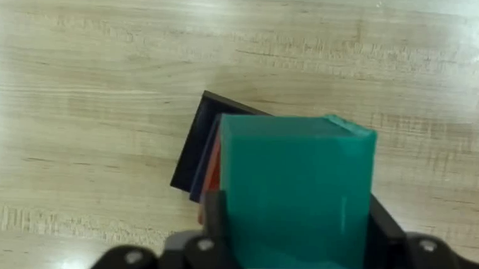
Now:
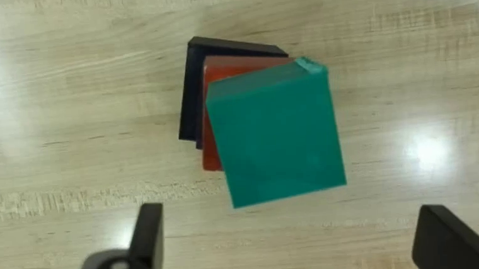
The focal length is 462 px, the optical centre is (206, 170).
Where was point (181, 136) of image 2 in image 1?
[173, 182]
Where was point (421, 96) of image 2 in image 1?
[406, 198]
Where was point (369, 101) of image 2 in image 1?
hidden
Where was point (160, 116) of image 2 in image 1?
[152, 158]
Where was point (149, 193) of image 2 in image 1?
[121, 232]
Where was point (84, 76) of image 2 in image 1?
[87, 101]
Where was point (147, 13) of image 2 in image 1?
[165, 57]
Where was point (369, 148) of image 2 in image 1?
hidden
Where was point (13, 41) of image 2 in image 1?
[26, 50]
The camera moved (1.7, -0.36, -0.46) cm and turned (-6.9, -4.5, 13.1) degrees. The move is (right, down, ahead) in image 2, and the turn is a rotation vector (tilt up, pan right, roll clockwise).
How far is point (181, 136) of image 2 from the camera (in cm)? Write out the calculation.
Match in image 1: (173, 182)
Lens distortion: small
Corrected for the turn = (173, 182) rotated by (6.9, 4.5, -13.1) degrees = (206, 130)
Shift in x = 206 - 181 = 25 px
Pixels from centre = 206 - 206 = 0 px
Depth = (focal length · move right - pixels from centre · move ahead) / shift = (462 · 1.7 - 0 · (-0.46)) / 25 = (785.4 - 0) / 25 = 785.4 / 25 = 31.4 cm
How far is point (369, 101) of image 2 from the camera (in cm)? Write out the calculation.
Match in image 1: hidden, so can't triangulate
Depth ≈ 37.4 cm
